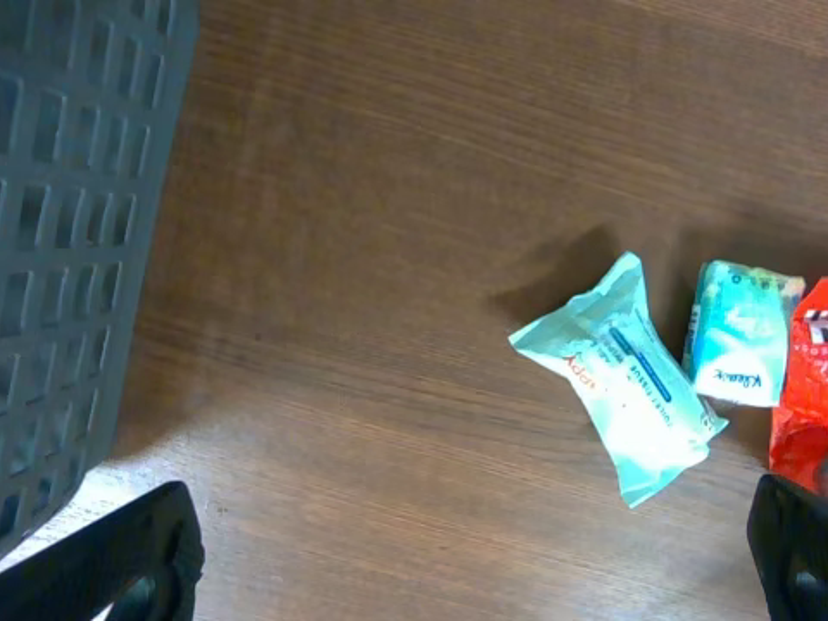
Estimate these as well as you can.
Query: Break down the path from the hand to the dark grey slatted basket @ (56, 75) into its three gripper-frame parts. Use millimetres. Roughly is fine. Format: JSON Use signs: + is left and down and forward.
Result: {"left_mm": 165, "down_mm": -60, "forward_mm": 164}
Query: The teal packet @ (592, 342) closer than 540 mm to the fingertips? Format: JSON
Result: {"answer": true}
